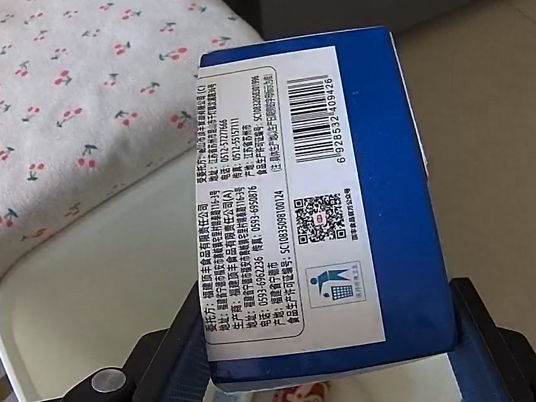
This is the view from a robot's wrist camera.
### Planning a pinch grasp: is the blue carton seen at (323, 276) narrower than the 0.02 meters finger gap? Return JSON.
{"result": false}

